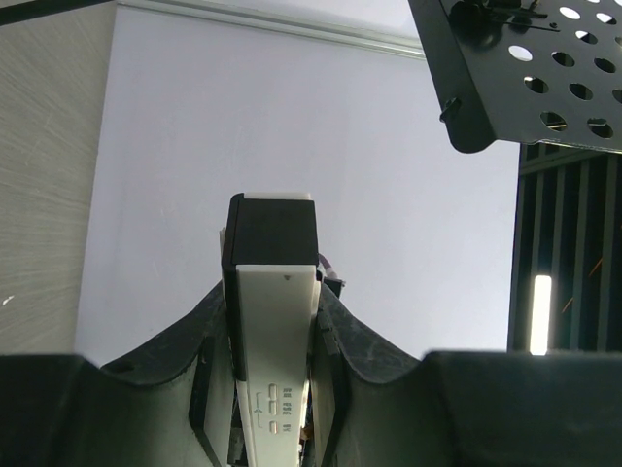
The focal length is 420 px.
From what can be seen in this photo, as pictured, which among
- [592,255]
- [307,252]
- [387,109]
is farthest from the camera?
[592,255]

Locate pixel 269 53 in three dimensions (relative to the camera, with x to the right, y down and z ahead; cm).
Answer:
(-8.9, -38.3, 89.2)

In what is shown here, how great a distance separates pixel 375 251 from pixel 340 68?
0.408 m

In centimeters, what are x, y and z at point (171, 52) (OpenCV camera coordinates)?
(-28.7, -37.2, 83.8)

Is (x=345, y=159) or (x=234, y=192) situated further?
(x=345, y=159)

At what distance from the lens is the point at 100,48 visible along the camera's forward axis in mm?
725

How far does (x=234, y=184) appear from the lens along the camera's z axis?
859mm

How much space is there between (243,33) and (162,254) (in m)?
0.494

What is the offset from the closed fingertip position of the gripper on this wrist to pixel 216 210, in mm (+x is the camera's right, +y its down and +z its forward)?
(-179, -65, 698)

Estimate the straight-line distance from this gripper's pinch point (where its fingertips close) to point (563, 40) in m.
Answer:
0.421

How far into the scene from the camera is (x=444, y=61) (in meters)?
0.380

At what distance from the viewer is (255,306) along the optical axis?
0.347 ft

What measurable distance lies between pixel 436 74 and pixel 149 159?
24.03 inches

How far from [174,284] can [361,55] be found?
2.099 ft

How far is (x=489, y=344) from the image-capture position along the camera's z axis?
0.987 metres

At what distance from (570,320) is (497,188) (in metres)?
2.181

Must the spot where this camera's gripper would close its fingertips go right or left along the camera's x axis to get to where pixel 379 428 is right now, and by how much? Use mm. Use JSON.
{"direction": "right", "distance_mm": 23}

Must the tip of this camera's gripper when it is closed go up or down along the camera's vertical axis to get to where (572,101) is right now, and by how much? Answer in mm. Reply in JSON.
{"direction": "up", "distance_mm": 130}

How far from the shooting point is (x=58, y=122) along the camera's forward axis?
576mm

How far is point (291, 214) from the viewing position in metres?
0.109

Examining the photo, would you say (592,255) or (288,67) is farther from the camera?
(592,255)

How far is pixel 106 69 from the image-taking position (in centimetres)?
77.3

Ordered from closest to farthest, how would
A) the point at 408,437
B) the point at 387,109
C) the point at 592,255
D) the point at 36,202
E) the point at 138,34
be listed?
the point at 408,437
the point at 36,202
the point at 138,34
the point at 387,109
the point at 592,255

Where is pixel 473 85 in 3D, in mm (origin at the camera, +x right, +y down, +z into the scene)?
(129, -118, 344)

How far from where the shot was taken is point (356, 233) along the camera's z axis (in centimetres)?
92.0

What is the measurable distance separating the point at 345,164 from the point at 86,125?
0.517 meters

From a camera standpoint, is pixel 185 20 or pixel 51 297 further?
pixel 185 20
